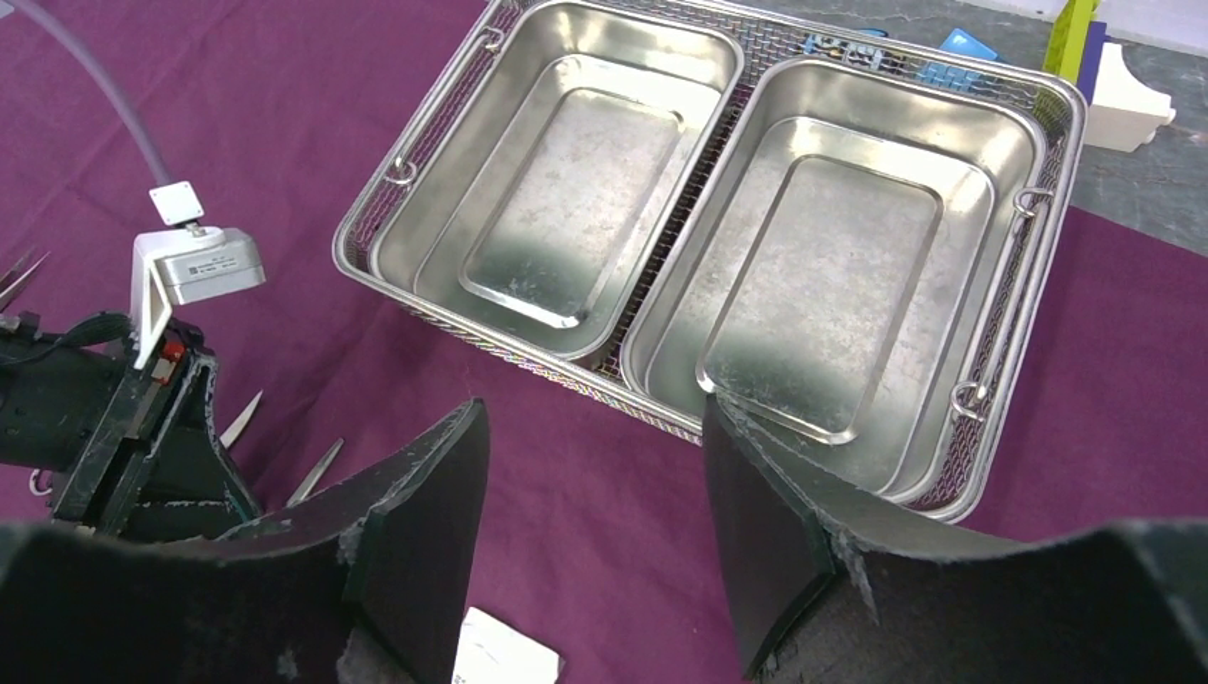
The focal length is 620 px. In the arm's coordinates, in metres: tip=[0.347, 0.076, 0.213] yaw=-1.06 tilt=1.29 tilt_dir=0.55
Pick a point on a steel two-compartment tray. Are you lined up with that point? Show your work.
Steel two-compartment tray: at (517, 238)
Where the gripper would land if lowered straight down: (647, 519)
Error right in the picture ≈ -0.079 m
Error up in the picture ≈ 0.177 m
Picture right, in the arm's axes = (cos(yaw), sin(yaw)) = (cos(-1.06), sin(-1.06)) = (0.489, -0.872)
Picture up, in the arm's axes = (-sin(yaw), cos(yaw)) = (0.872, 0.489)
Move = error right * picture right + error up * picture up = -0.079 * (0.489, -0.872) + 0.177 * (0.872, 0.489) = (0.116, 0.155) m
Target = tip + move = (0.347, 0.076) + (0.116, 0.155) = (0.463, 0.231) m
Length of the move = sqrt(0.116^2 + 0.155^2) = 0.194 m
Lined up (within 0.02 m)? 0.194 >= 0.02, so no
